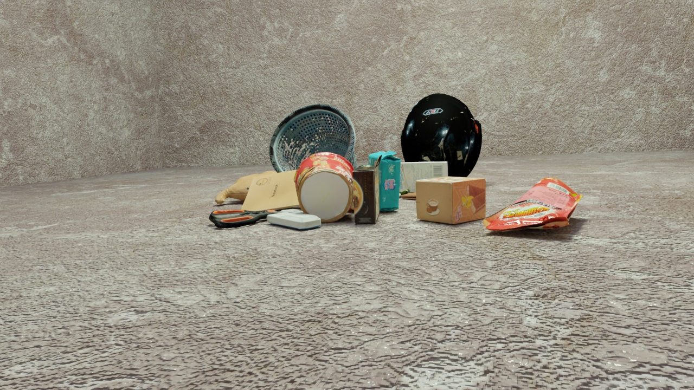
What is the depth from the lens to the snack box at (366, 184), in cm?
98.3
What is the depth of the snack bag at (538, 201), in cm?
83.7
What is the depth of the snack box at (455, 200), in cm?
93.9
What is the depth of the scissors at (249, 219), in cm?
103.2
